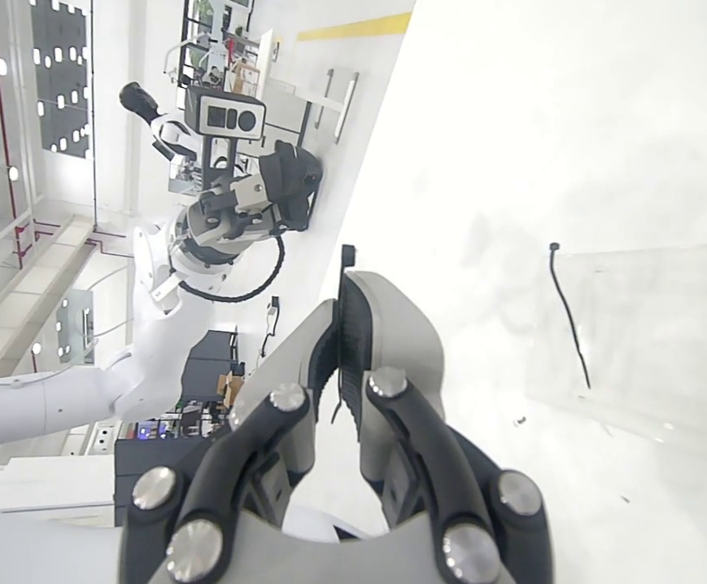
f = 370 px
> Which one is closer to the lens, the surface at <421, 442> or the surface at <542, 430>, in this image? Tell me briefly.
the surface at <421, 442>
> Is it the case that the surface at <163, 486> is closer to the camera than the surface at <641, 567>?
yep
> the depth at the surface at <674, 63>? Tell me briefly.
The depth is 8.9 inches.
